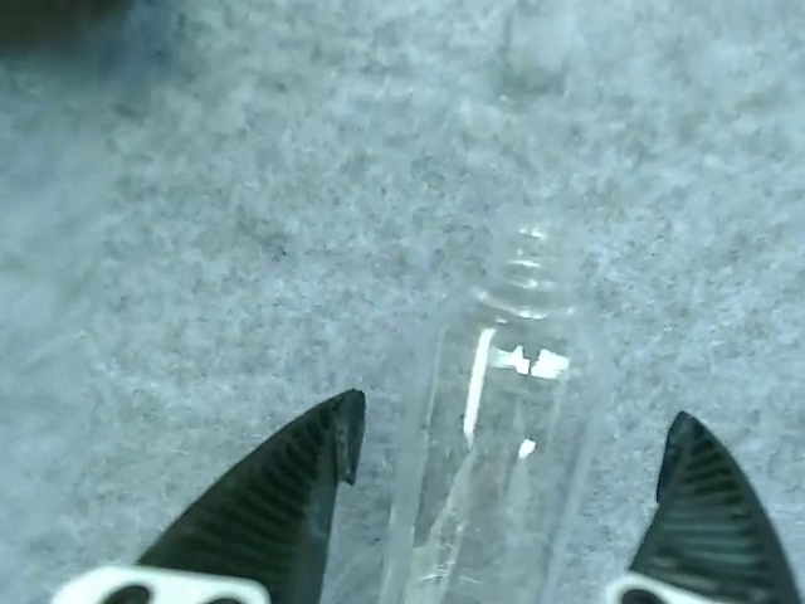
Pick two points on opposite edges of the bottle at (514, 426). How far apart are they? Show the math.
Actual span ≈ 5.1 cm
Endpoints: (413, 400), (596, 447)
Span in the image = √((596 - 413)² + (447 - 400)²) = 189 px
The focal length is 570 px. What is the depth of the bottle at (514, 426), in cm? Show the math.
Distance = focal length · actual span / span in the image = 570 · 5.1 / 189 = 15.4 cm
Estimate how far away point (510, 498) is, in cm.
15.5
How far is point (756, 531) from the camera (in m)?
0.080
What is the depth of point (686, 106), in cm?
12.3
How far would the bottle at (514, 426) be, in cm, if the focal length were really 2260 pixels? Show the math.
Distance = focal length · actual span / span in the image = 2260 · 5.1 / 189 = 61.0 cm
